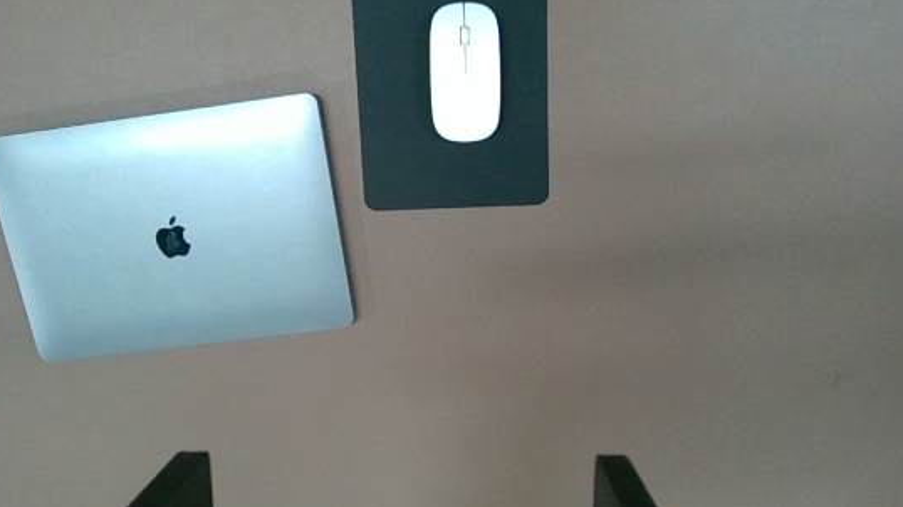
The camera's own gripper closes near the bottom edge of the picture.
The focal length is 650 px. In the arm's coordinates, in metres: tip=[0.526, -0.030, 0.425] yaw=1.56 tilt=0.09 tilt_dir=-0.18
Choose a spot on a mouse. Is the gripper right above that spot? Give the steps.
Mouse: at (465, 41)
Going straight down, the gripper lands at: (439, 225)
Offset right in the picture ~ 0.026 m
Offset up in the picture ~ 0.157 m
Picture right, in the arm's axes = (cos(yaw), sin(yaw)) = (cos(1.56), sin(1.56)) = (0.011, 1.000)
Picture up, in the arm's axes = (-sin(yaw), cos(yaw)) = (-1.000, 0.011)
Move = offset right * picture right + offset up * picture up = 0.026 * (0.011, 1.000) + 0.157 * (-1.000, 0.011) = (-0.157, 0.028) m
Target = tip + move = (0.526, -0.030) + (-0.157, 0.028) = (0.369, -0.002) m
Distance to move = sqrt((-0.157)**2 + 0.028**2) = 0.159 m
Lined up (within 0.02 m)? 0.159 >= 0.02, so no
